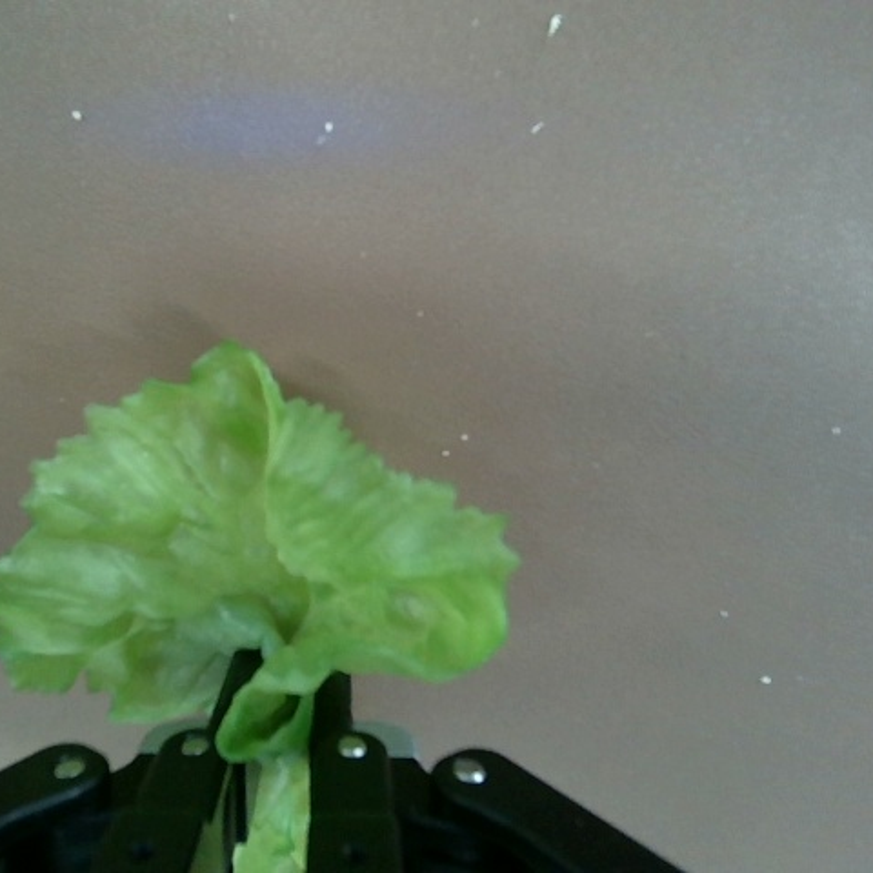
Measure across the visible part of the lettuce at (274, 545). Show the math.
Actual span: about 7.5 cm
Edges: (133, 721), (358, 442)
Apparent span = sqrt((358 - 133)^2 + (721 - 442)^2) = 358 px
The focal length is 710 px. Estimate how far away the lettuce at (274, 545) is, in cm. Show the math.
Depth = focal length * actual span / apparent span = 710 * 7.5 / 358 = 14.9 cm
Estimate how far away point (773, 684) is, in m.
0.162
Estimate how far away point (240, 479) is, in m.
0.138
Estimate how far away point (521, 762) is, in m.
0.176
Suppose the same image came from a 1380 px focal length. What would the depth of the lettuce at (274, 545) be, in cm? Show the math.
Depth = focal length * actual span / apparent span = 1380 * 7.5 / 358 = 28.9 cm
